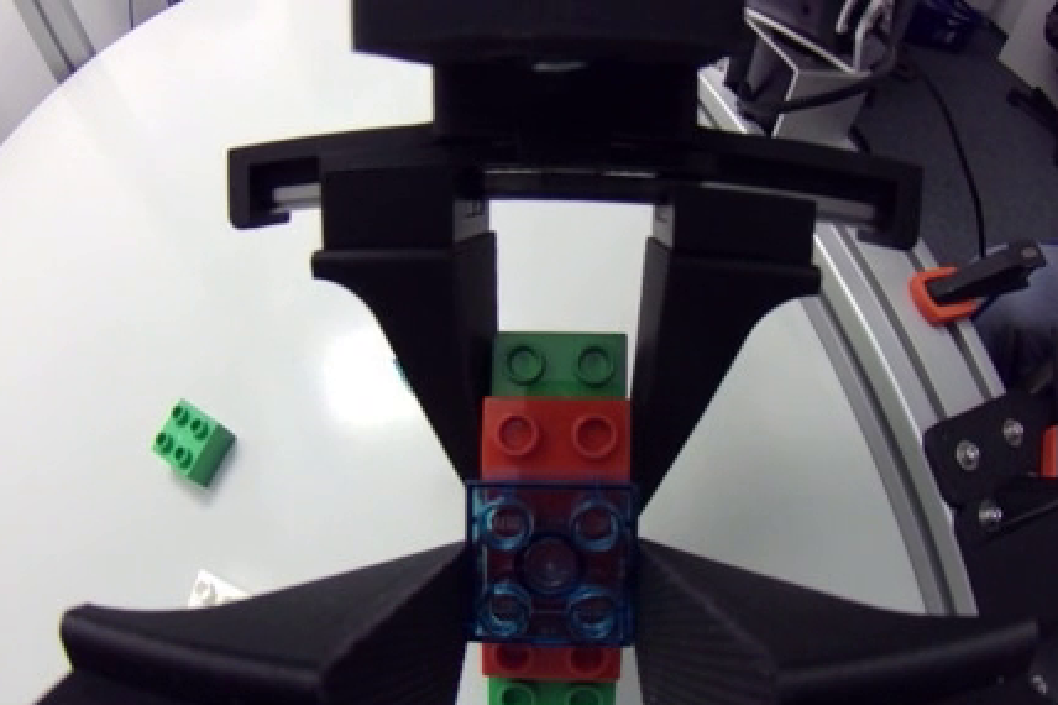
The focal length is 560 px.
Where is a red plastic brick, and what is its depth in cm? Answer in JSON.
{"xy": [552, 436], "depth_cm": 11.5}
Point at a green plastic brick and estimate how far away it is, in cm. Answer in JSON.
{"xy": [194, 441], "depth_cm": 23.2}
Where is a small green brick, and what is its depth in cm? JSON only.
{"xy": [552, 701], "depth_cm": 10.9}
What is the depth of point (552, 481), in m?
0.107
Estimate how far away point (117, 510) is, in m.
0.235
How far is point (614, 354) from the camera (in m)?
0.125
